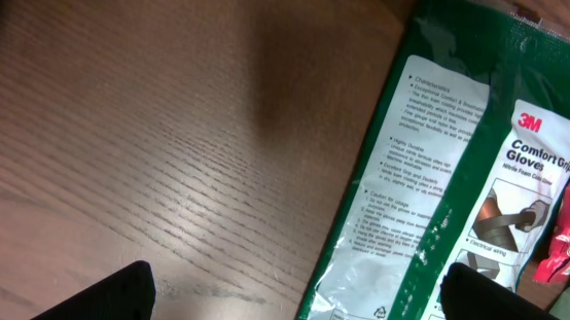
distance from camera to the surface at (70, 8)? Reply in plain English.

The distance between the lens and the surface at (70, 8) is 182 mm.

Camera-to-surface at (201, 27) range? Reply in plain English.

In this image, the depth of the surface at (201, 27) is roughly 185 mm.

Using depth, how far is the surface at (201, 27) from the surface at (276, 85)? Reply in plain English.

The straight-line distance between the surface at (201, 27) and the surface at (276, 85) is 51 mm.

